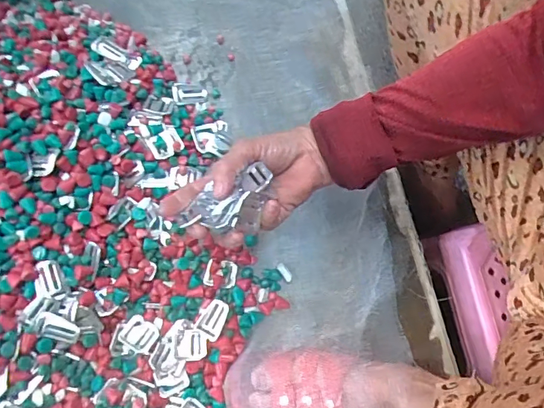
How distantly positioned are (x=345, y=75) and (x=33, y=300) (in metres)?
0.433

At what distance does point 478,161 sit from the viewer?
1.381ft

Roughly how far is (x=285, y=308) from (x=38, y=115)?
335mm

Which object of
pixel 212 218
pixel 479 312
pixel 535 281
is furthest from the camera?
pixel 479 312

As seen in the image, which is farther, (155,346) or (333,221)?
(333,221)

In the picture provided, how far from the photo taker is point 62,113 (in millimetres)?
467

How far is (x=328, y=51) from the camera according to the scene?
1.839 ft

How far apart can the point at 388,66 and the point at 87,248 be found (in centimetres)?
55.5

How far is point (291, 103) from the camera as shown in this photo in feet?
1.740

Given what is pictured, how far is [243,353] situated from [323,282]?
113 millimetres

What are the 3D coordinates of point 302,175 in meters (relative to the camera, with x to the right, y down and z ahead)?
(0.027, -0.025, 0.379)

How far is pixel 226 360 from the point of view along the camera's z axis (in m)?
0.447

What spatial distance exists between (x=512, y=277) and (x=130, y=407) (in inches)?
15.60

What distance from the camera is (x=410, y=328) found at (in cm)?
48.3

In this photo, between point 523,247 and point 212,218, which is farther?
point 523,247

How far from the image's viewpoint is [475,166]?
16.83 inches

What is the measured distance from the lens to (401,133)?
0.356 m

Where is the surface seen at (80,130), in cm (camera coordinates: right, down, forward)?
(-20.8, -8.0, 46.9)

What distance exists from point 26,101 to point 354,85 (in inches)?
14.78

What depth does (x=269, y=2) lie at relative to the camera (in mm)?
575

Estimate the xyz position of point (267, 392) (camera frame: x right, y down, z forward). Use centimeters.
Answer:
(-0.5, 18.7, 42.6)

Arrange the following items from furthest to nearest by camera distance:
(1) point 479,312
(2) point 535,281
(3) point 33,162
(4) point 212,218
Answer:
1. (1) point 479,312
2. (3) point 33,162
3. (2) point 535,281
4. (4) point 212,218

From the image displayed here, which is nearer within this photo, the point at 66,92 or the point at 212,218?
the point at 212,218
